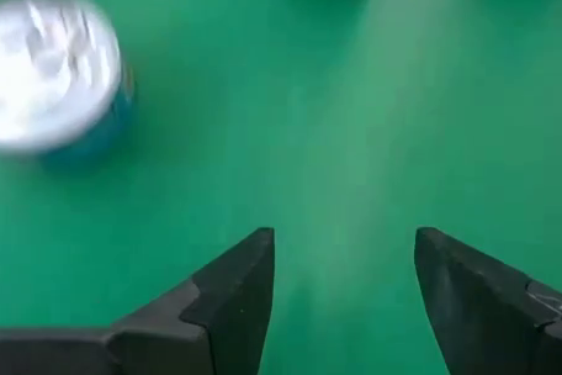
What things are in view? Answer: Silver-topped can, black gripper fingers, green surface
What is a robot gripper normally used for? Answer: It is used for grasping and holding objects.
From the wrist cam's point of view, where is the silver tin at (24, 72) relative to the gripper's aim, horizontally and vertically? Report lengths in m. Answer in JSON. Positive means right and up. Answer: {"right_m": -0.144, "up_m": 0.037}
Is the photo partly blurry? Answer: Yes, parts of the photo are blurry.
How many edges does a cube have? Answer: Twelve edges
